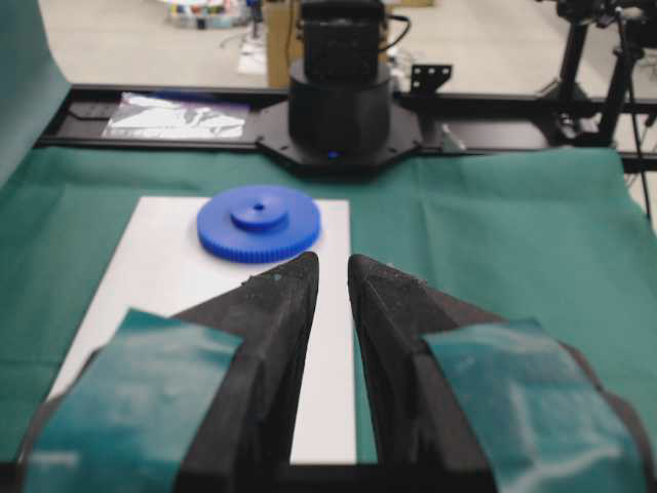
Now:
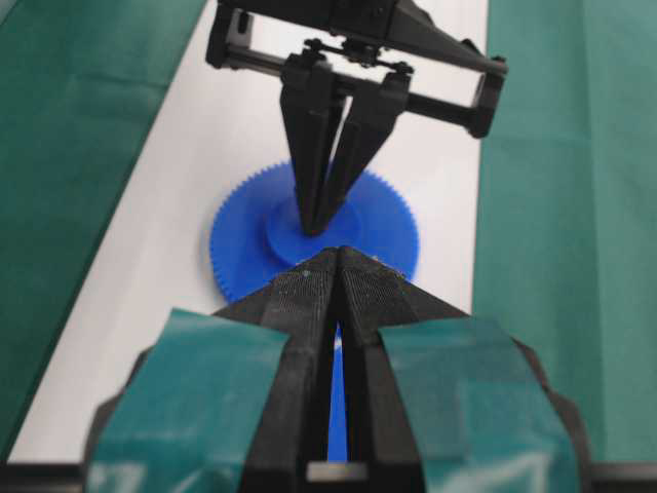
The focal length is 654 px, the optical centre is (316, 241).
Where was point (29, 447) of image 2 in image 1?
out of view
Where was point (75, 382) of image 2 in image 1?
out of view
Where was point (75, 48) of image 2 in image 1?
out of view
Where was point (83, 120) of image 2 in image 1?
out of view
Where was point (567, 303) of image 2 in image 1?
out of view
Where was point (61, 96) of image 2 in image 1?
out of view
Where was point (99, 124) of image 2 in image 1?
out of view
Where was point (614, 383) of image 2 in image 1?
out of view
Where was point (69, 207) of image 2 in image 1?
out of view
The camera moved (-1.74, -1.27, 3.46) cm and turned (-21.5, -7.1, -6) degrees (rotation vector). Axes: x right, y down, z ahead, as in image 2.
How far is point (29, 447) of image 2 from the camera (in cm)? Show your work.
Match in image 1: out of view, so can't triangulate
Depth ≈ 30.5 cm
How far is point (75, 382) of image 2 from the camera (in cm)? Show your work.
Match in image 1: out of view, so can't triangulate
Depth ≈ 32.4 cm
